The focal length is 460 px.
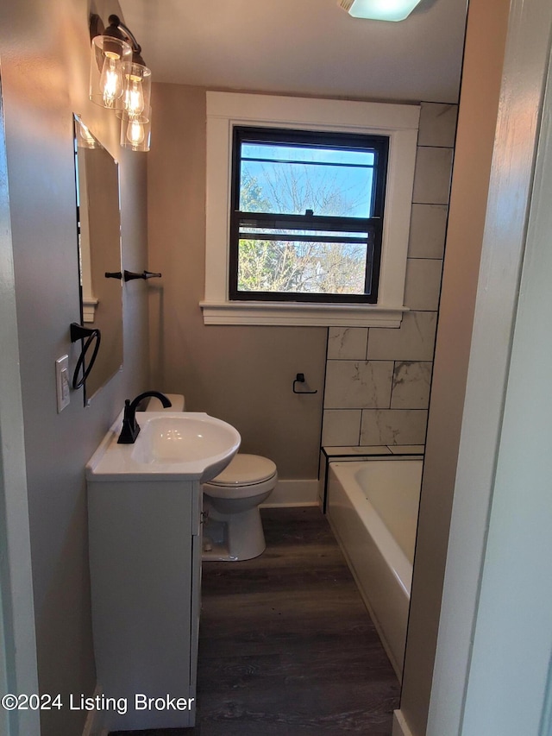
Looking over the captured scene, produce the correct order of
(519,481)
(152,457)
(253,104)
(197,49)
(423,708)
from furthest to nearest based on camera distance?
(253,104) → (197,49) → (152,457) → (423,708) → (519,481)

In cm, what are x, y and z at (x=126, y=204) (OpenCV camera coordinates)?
(-62, -68, 192)

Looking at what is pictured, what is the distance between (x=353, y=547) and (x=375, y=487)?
1.62 ft

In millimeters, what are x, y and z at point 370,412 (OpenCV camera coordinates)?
(591, 275, 2881)

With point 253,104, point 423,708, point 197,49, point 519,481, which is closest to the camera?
point 519,481

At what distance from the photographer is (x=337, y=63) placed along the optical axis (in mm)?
2115

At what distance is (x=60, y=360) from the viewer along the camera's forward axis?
3.44 feet

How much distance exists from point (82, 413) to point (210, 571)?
1343mm

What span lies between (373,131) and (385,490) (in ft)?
6.67

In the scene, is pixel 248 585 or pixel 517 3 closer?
pixel 517 3

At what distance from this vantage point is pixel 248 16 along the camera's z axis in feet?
5.77

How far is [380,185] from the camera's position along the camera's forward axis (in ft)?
8.72

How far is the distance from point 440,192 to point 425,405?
128cm

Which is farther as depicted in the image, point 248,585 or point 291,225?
point 291,225

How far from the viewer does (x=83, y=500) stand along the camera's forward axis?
1279 mm

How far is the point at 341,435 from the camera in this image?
288cm

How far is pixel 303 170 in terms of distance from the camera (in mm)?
2619

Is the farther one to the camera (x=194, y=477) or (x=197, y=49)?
(x=197, y=49)

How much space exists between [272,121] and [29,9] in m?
1.79

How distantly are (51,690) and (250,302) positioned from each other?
6.52 ft

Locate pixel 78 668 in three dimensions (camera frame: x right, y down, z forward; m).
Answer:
(-0.53, 0.80, 1.22)

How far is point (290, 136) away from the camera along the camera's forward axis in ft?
8.36

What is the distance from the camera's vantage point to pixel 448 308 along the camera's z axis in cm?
110
